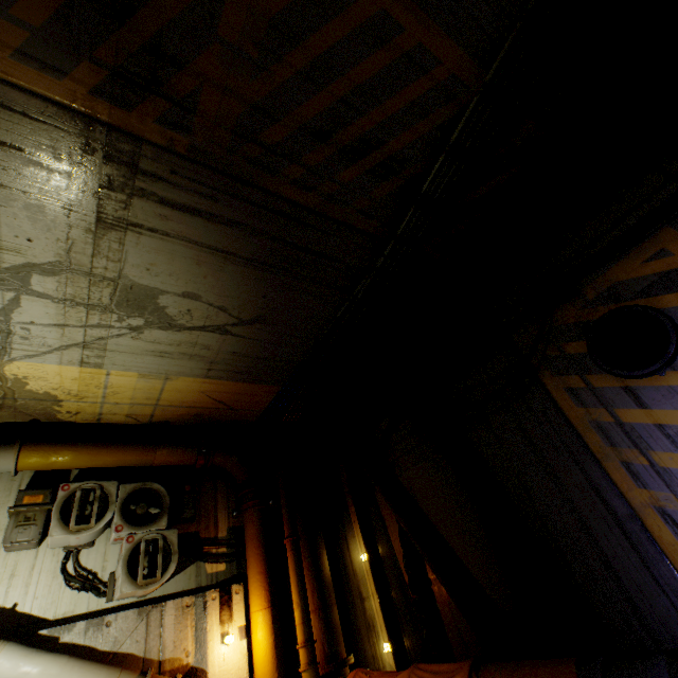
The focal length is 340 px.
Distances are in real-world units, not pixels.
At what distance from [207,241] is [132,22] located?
201 centimetres

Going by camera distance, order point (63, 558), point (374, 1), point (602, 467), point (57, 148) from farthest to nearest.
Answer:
point (63, 558) → point (602, 467) → point (57, 148) → point (374, 1)

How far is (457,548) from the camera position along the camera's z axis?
5.16 m

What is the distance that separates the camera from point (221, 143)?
3434 millimetres

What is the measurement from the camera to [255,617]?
578cm

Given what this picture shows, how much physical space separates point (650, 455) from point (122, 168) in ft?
20.2

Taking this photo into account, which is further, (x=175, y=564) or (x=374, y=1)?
(x=175, y=564)

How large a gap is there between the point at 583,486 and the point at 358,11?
5398mm

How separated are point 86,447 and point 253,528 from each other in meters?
3.35

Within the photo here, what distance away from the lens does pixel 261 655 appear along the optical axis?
547 cm

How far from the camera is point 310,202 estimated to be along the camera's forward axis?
13.7 ft

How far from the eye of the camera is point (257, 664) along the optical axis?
543 centimetres

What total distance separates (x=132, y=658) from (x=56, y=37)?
7.40 meters

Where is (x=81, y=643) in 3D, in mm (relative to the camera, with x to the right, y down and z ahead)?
(-3632, 4289, 4773)

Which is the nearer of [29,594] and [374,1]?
[374,1]

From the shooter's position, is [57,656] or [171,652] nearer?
[57,656]

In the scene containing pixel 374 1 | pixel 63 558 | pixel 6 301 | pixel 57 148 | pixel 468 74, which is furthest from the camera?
pixel 63 558

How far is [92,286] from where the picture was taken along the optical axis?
14.1ft

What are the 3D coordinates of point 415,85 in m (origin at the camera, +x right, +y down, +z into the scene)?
(0.78, -2.59, 3.46)

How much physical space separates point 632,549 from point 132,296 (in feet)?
21.5

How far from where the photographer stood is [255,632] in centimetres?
566

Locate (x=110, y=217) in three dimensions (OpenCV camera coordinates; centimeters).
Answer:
(-251, -133, 372)

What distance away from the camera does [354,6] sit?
2.89 meters
